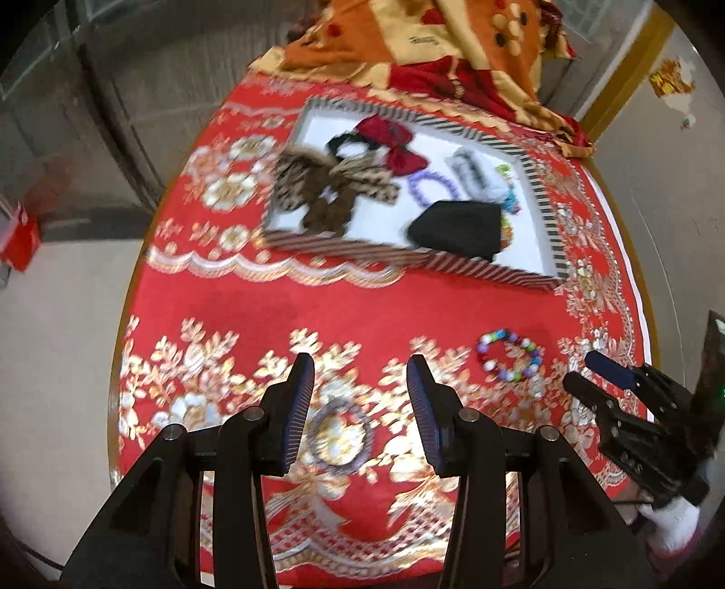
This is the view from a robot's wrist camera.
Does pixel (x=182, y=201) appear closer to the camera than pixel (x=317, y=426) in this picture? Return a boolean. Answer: false
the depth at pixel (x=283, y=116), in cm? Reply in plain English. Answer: Approximately 33.3 centimeters.
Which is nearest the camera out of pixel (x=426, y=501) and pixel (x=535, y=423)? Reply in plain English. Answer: Pixel (x=426, y=501) is in front.
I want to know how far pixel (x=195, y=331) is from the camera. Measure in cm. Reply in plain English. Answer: I'd estimate 21.6 centimeters.
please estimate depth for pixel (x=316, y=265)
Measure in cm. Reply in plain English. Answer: I'd estimate 25.5 centimeters.
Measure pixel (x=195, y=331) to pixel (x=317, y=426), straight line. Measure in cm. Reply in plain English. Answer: The distance is about 13.4 centimeters.
